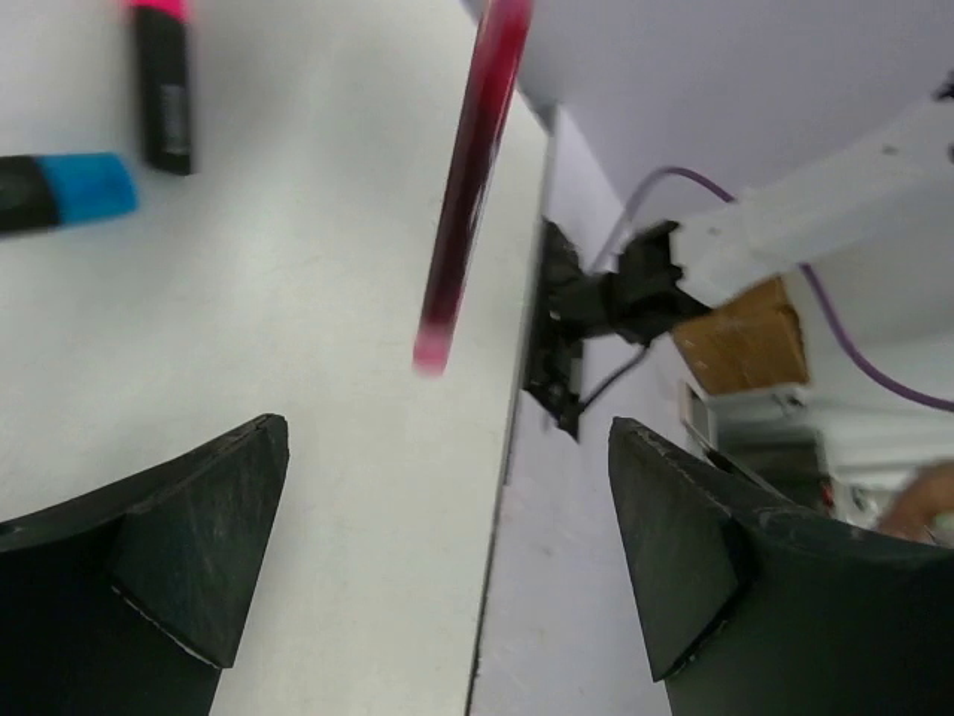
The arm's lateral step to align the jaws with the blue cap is 14.6 cm left.
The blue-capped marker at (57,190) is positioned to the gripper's left.
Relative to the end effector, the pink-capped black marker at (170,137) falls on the left.
